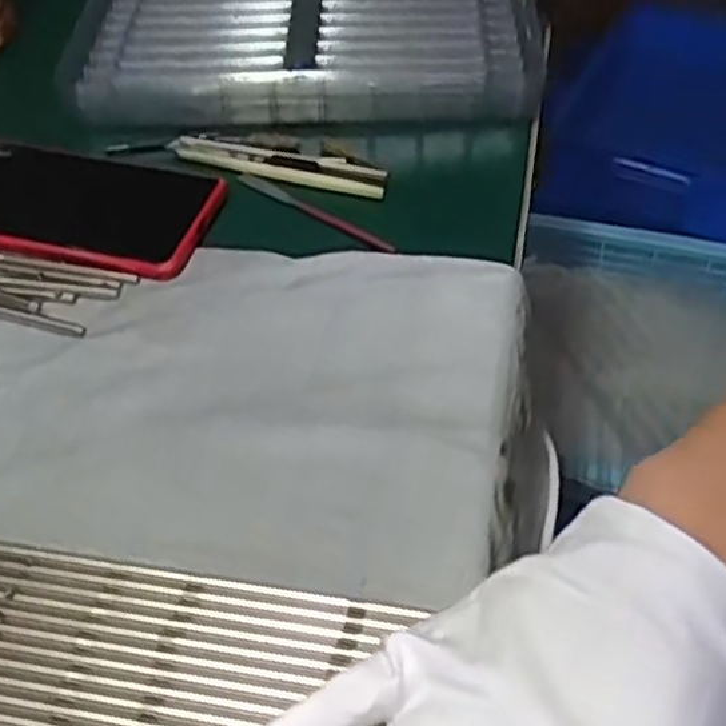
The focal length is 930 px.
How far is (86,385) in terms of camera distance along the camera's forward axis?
1.337 feet

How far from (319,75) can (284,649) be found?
32.3cm

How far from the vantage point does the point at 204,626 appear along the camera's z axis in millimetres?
332

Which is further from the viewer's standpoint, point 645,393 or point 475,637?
point 645,393

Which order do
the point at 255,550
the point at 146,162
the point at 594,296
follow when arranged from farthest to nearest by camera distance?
the point at 594,296
the point at 146,162
the point at 255,550

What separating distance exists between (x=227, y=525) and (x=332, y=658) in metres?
0.067

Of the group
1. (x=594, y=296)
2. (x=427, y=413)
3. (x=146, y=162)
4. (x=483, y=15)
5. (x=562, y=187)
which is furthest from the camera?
(x=562, y=187)

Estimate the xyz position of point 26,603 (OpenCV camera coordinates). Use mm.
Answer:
(-123, 88, 338)

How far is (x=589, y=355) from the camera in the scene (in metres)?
0.786

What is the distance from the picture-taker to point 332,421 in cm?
39.2

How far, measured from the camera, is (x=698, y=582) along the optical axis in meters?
0.271

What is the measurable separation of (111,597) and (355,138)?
0.304 metres

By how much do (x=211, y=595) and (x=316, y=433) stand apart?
3.25 inches

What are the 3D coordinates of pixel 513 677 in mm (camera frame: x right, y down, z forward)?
(42, 89, 266)

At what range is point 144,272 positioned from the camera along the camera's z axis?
45.3 cm

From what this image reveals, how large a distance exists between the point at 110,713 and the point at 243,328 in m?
0.176

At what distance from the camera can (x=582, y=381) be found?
0.764 m

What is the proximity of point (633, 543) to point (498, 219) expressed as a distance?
298 millimetres

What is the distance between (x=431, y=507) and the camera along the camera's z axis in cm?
36.6

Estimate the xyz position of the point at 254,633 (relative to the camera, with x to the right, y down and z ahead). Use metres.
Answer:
(-0.039, 0.096, 0.331)

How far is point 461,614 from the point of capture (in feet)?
0.963

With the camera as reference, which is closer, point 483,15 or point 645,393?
point 483,15

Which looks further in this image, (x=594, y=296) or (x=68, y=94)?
(x=594, y=296)
